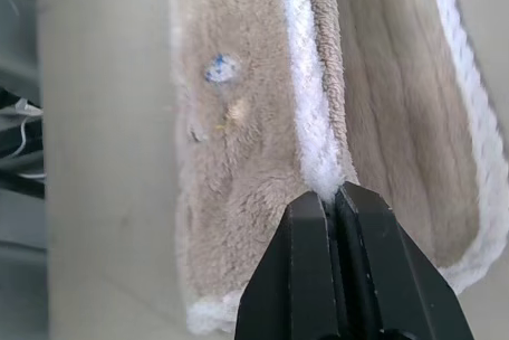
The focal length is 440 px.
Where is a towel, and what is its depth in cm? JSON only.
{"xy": [324, 69], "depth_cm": 9.9}
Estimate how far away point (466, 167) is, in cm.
14.4
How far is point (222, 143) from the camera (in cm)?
14.9
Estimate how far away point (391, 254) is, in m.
0.068
